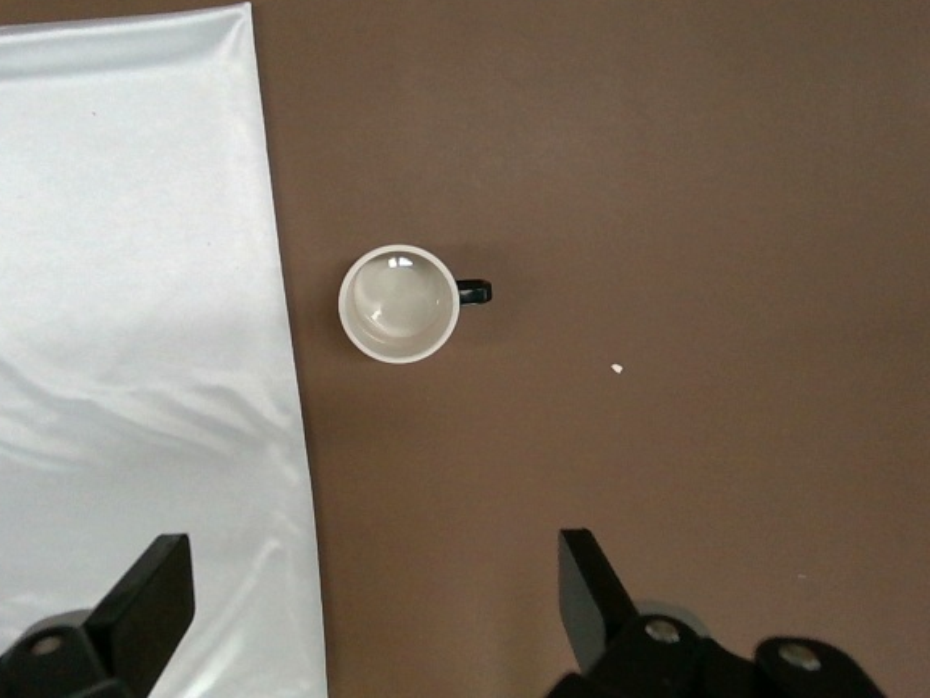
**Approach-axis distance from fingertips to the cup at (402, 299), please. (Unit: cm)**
41.7 cm

